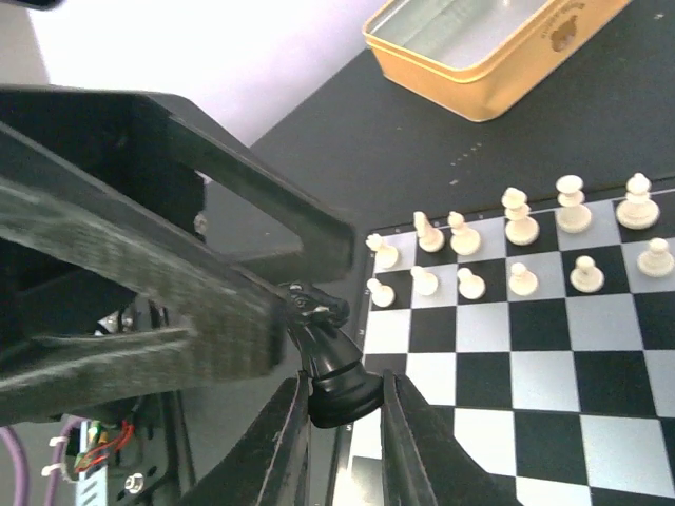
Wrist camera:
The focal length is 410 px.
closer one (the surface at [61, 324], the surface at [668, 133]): the surface at [61, 324]
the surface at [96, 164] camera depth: 117 mm
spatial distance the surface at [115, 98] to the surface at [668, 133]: 325 mm
